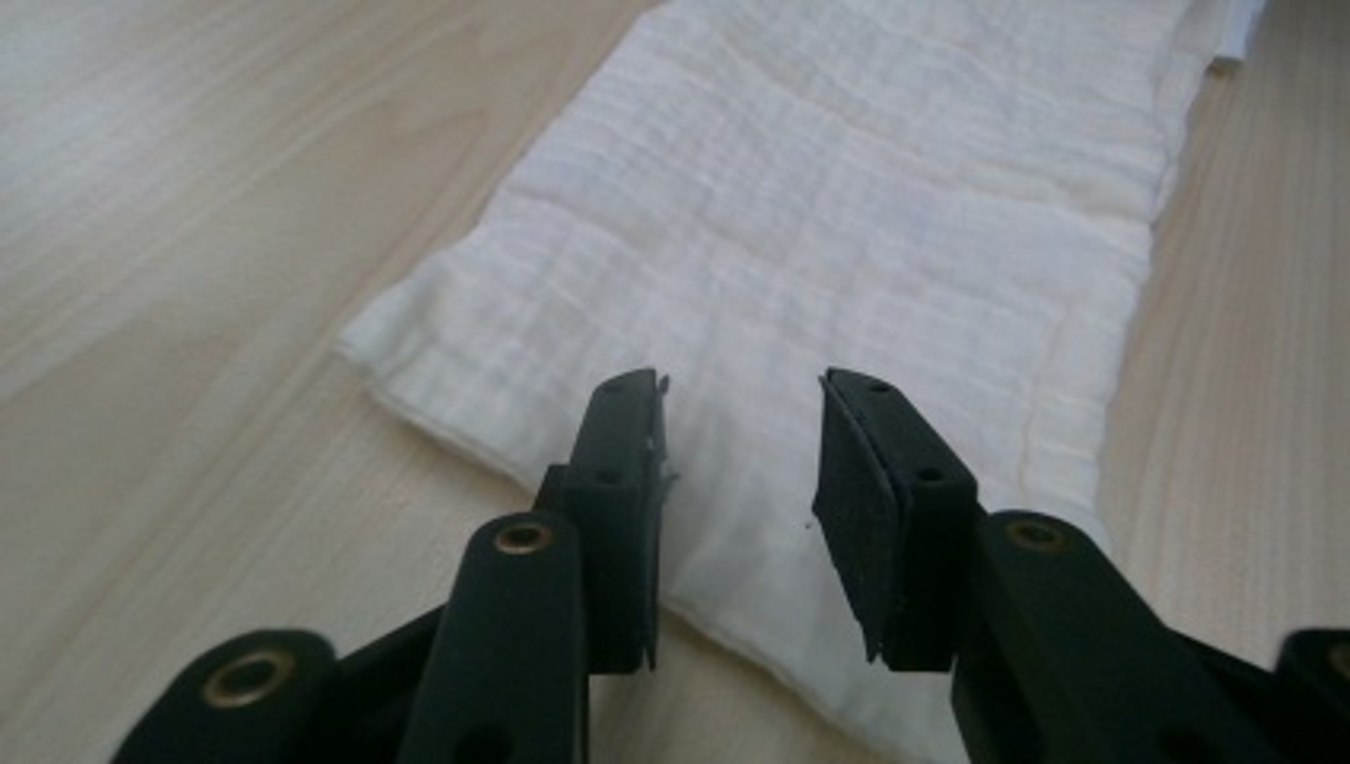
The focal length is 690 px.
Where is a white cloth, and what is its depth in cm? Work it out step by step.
Position in the image: (845, 183)
Endpoints: (604, 70), (1104, 416)
Size in the image = sqrt((1104 - 604)**2 + (416 - 70)**2) = 608 px
True size ~ 15.0 cm
Distance from the camera = focal length * true size / size in the image = 690 * 15.0 / 608 = 17.0 cm
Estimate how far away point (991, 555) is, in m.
0.066
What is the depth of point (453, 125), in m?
0.171
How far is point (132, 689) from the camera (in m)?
0.105
